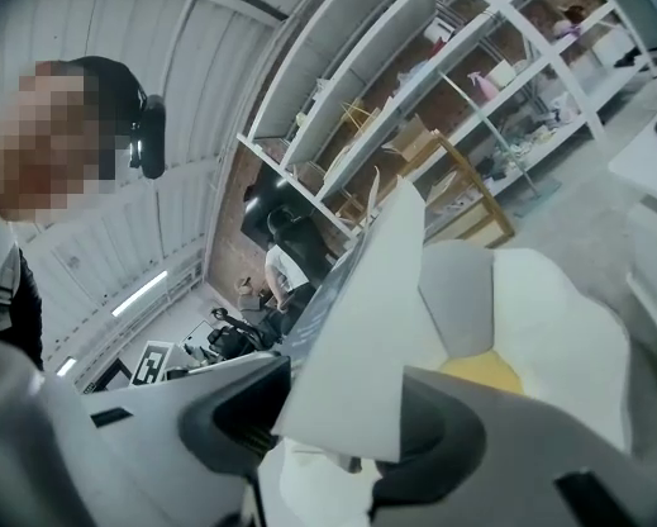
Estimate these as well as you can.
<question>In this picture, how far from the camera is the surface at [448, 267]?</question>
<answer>Its depth is about 44.7 cm.</answer>
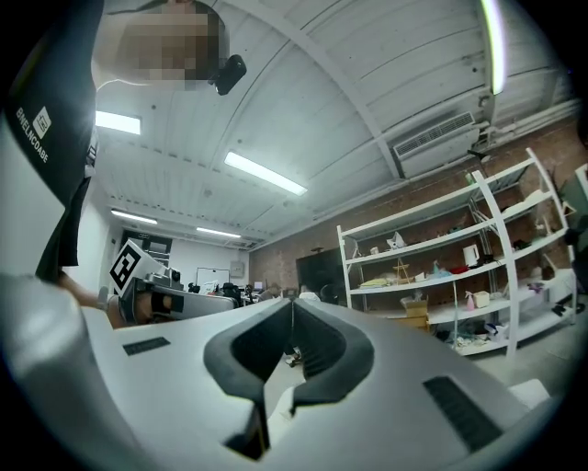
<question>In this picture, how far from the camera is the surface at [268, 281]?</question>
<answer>Its depth is about 406.6 cm.</answer>
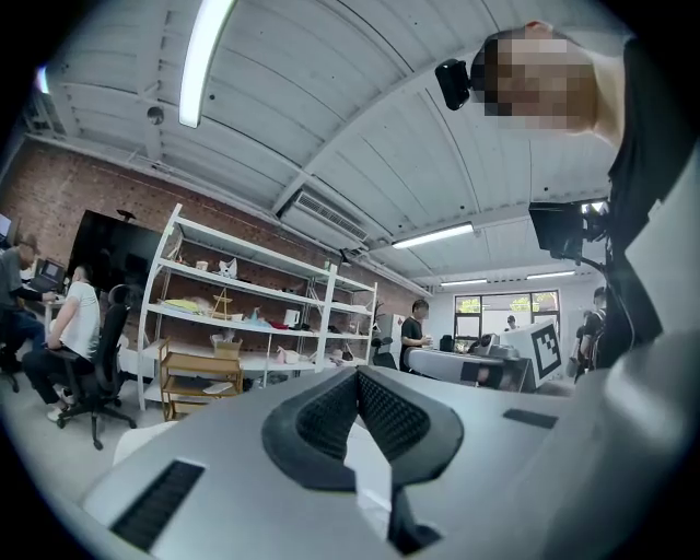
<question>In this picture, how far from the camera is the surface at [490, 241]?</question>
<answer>Its depth is about 238.7 cm.</answer>
